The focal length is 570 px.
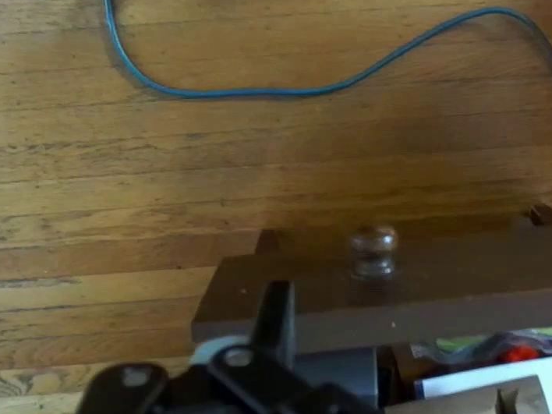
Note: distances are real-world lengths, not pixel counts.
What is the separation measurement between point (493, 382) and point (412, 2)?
641 millimetres

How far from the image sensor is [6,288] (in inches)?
38.19

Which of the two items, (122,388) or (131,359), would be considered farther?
(131,359)

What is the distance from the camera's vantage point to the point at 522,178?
86.3 centimetres

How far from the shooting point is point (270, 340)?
0.125 meters

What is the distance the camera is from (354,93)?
85.1 cm

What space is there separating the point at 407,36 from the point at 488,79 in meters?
0.137

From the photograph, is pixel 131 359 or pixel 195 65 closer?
pixel 195 65

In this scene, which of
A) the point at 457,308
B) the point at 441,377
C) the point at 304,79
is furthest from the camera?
the point at 304,79

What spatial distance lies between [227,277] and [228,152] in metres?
0.571

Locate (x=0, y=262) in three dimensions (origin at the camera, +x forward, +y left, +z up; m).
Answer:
(0.960, 0.435, -0.090)

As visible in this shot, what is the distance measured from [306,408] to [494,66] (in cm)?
83.5

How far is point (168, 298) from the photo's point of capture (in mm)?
955

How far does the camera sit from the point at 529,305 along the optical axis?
0.857ft

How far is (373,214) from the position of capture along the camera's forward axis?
89.4 centimetres

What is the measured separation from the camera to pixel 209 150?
88.8cm

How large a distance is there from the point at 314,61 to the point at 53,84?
38.1cm

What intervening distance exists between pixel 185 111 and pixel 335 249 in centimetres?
31.1

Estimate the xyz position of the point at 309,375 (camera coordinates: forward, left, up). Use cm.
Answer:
(30.1, -1.8, -9.0)

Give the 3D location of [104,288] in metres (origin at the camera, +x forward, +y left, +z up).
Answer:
(0.958, 0.275, -0.133)

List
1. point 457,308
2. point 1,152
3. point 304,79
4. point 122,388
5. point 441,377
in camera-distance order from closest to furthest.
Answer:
1. point 122,388
2. point 457,308
3. point 441,377
4. point 304,79
5. point 1,152

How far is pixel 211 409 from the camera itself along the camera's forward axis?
0.366 ft

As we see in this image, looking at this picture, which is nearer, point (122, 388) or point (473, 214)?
point (122, 388)
